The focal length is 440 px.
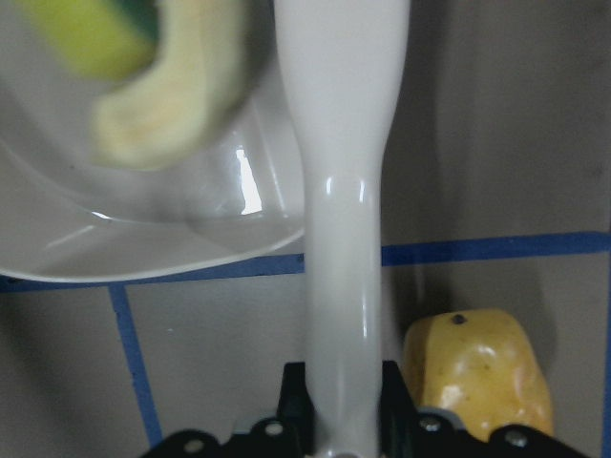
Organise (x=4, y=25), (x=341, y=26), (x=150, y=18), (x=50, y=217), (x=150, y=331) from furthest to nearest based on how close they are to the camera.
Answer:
(x=150, y=331)
(x=50, y=217)
(x=4, y=25)
(x=150, y=18)
(x=341, y=26)

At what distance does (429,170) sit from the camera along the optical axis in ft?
0.620

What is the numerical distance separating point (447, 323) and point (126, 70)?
157 millimetres

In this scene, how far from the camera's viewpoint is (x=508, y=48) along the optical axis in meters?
0.172

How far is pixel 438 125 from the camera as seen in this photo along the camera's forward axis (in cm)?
18.4

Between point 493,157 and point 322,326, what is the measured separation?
0.353ft

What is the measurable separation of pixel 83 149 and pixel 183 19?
0.087 meters

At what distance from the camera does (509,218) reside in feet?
0.622

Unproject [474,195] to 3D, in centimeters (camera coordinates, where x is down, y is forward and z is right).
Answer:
(-1.3, 18.9, 7.0)

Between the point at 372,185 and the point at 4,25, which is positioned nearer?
the point at 372,185

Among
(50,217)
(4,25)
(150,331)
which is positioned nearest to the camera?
(4,25)

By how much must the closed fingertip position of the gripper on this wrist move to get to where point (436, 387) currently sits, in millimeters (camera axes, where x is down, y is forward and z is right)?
(0, 5, 36)

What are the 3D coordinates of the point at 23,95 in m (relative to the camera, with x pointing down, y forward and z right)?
(-0.058, 0.194, -0.127)

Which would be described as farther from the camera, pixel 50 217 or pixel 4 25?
pixel 50 217

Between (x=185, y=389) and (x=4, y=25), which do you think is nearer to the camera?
(x=4, y=25)

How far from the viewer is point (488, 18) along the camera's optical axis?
0.560ft

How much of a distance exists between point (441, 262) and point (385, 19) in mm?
112

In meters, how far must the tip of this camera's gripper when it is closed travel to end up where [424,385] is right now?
0.034

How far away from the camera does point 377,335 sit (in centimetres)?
13.2

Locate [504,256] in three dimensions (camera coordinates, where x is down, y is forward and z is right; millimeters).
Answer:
(13, 194, 85)

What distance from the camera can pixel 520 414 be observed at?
15.9 centimetres

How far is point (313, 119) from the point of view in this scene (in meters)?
0.130

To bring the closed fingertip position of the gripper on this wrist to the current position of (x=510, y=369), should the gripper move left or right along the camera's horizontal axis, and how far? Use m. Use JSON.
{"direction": "right", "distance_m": 0.061}

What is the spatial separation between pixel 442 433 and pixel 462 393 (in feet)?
0.188

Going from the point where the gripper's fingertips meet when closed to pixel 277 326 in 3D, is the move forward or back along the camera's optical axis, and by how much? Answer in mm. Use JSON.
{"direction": "forward", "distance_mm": 59}

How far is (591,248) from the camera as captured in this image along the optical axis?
188 millimetres

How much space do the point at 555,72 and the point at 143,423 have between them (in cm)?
26.6
